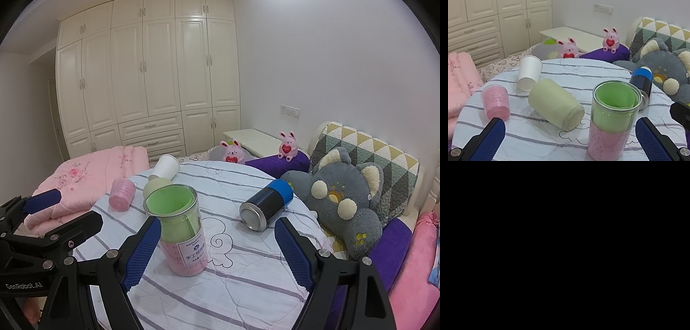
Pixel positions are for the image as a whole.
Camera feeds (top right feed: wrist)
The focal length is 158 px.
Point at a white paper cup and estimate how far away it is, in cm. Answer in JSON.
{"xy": [529, 72], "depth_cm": 40.4}
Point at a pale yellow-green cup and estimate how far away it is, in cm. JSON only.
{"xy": [556, 107], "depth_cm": 29.1}
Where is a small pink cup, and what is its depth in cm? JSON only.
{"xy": [496, 101], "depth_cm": 30.3}
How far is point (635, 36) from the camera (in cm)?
103.3
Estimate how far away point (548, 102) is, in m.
0.30
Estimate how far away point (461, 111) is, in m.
0.34
